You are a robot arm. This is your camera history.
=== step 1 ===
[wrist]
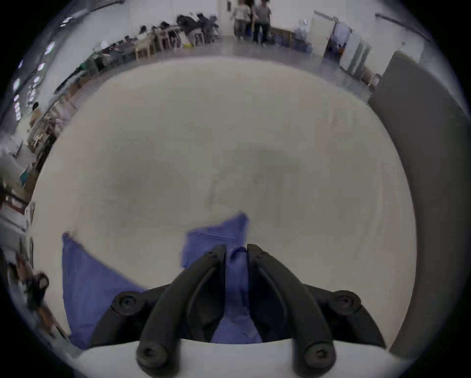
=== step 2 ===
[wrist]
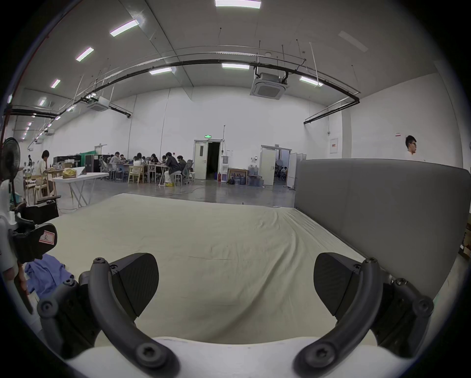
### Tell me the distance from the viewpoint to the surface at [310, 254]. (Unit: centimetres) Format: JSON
{"estimate_cm": 56.9}

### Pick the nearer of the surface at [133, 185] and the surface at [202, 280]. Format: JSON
{"estimate": "surface at [202, 280]"}

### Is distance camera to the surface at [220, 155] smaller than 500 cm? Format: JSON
{"estimate": false}

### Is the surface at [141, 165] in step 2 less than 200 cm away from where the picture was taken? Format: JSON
{"estimate": false}

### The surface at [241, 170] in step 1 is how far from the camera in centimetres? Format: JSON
{"estimate_cm": 25.6}

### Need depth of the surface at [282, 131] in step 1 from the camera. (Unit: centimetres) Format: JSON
{"estimate_cm": 30.1}

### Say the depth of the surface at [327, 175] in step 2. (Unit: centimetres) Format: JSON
{"estimate_cm": 87.6}

